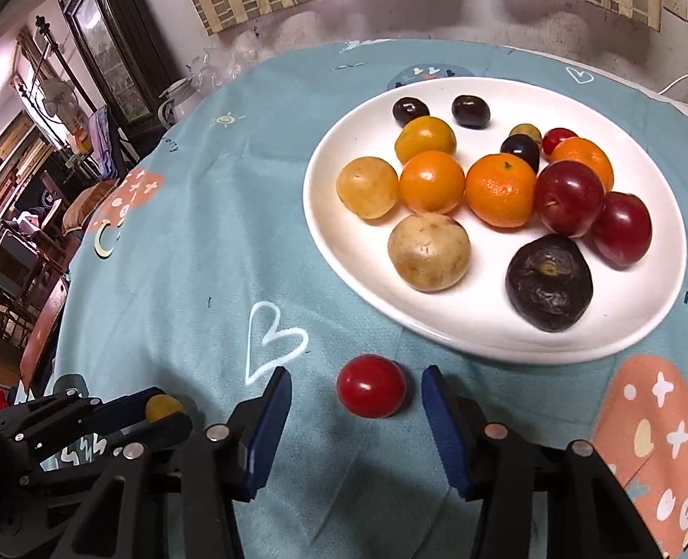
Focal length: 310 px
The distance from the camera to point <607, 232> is 113 mm.
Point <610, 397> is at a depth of 97 mm.
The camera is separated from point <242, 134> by 312 mm.
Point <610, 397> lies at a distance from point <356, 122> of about 247 mm.
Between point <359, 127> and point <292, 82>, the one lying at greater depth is point <292, 82>.
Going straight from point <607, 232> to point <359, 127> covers 187 mm.
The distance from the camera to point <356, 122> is 217 mm.
